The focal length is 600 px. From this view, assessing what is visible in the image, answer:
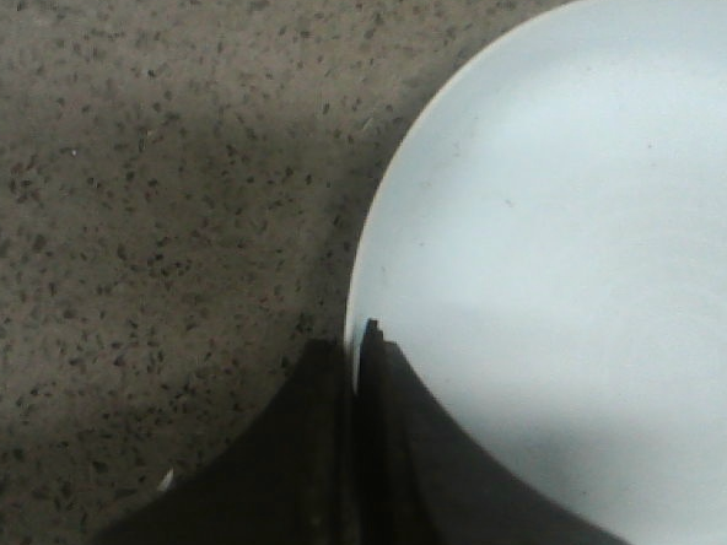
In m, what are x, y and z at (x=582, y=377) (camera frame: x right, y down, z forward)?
(0.057, 0.027, 0.160)

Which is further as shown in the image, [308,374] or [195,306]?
[195,306]

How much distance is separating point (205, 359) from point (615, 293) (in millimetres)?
109

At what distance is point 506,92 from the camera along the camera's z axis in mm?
161

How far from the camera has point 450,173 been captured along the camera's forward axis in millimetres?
159

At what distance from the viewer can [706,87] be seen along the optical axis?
0.17 metres

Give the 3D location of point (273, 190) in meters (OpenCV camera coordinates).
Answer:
(-0.022, -0.020, 0.148)

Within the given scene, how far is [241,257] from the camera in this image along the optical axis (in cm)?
14.4

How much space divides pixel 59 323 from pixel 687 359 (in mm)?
158

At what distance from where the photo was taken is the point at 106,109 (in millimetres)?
144

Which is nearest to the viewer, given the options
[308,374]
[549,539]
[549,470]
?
[549,539]

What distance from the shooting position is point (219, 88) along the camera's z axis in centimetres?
15.0

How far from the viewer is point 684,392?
0.538 ft

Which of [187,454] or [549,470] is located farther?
[549,470]

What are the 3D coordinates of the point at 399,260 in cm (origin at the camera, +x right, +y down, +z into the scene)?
(0.9, -0.3, 15.4)

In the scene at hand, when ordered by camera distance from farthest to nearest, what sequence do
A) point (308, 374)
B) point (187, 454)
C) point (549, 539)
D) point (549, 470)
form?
point (549, 470)
point (187, 454)
point (308, 374)
point (549, 539)

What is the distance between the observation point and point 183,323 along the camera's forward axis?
0.455ft

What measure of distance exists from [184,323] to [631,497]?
119 mm

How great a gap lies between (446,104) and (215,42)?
0.06 m

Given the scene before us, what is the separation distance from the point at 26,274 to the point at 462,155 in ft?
0.36

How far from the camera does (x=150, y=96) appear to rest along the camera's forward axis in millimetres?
146

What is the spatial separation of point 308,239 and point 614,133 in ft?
0.30

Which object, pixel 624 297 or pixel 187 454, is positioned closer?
pixel 187 454
